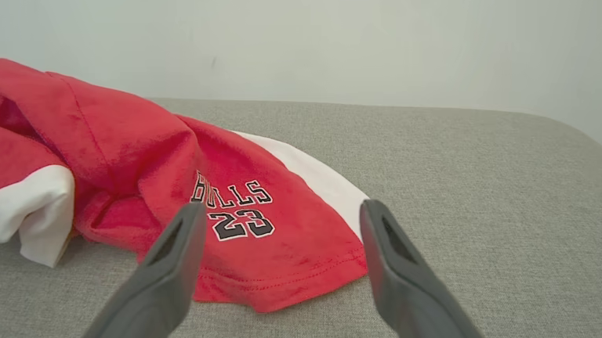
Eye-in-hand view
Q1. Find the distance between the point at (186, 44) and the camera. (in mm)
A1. 654 mm

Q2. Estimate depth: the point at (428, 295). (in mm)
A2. 76 mm

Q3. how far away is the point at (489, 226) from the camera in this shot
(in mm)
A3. 276 mm

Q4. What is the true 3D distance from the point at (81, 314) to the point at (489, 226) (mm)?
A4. 272 mm

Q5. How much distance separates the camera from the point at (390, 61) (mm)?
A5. 660 mm

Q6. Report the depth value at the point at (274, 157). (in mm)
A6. 286 mm

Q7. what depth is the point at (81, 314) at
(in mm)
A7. 201 mm

